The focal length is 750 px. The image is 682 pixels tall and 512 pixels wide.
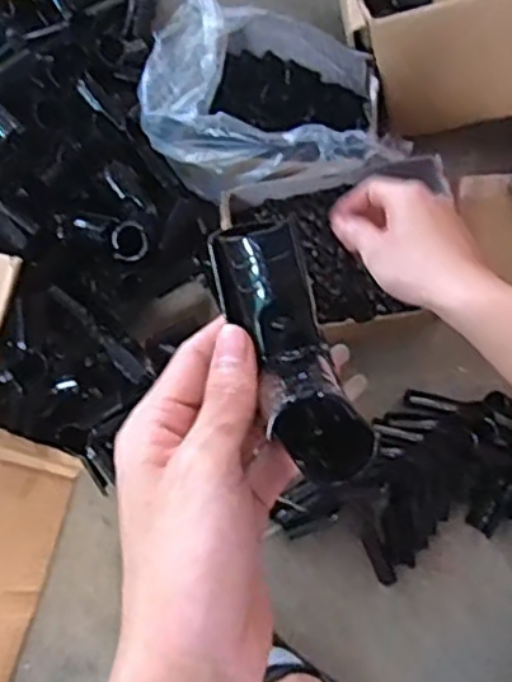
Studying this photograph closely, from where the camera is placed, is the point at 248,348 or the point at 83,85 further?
the point at 83,85

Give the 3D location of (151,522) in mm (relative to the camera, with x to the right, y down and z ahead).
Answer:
(-37, 62, 266)

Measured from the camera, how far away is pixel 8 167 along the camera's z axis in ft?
2.188

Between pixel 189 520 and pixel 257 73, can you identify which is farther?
pixel 257 73

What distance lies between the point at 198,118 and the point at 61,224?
161mm

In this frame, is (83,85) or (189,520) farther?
(83,85)

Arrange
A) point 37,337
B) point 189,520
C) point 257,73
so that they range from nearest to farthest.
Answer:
point 189,520, point 37,337, point 257,73

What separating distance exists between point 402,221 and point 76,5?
1.627 feet

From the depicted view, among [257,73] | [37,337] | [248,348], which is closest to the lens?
[248,348]

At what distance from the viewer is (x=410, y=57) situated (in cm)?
72.5

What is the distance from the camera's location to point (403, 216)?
0.517 m

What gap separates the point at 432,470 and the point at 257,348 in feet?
1.507

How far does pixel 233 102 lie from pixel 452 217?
323mm

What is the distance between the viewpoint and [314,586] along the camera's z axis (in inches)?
28.20

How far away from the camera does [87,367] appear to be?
2.259ft

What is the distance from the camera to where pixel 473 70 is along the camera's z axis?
738 millimetres

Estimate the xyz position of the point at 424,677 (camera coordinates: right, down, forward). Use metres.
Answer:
(0.150, 0.299, 0.703)

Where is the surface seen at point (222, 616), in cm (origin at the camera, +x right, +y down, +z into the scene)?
(-1.2, 9.3, 26.3)

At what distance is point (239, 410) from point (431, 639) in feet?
1.688

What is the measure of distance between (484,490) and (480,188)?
11.89 inches

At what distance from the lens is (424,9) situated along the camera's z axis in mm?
696

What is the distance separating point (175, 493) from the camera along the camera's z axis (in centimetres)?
26.6

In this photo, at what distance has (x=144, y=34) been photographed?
801mm
